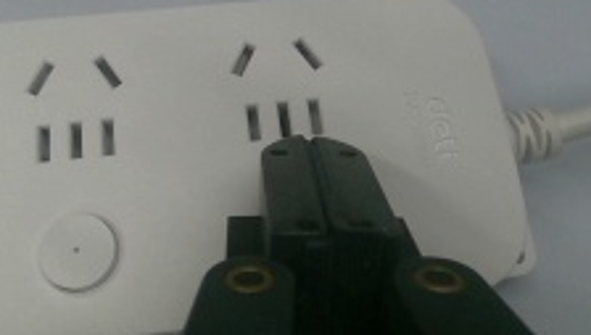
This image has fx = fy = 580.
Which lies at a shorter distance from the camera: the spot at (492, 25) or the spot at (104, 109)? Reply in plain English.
The spot at (104, 109) is nearer.
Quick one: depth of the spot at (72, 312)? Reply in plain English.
10.2 cm from the camera.
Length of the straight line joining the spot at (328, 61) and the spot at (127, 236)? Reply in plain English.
Roughly 5.5 cm.
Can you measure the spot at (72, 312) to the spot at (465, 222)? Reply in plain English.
I'd say 7.7 cm.
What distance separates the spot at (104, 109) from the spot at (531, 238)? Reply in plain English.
My estimate is 10.5 cm.
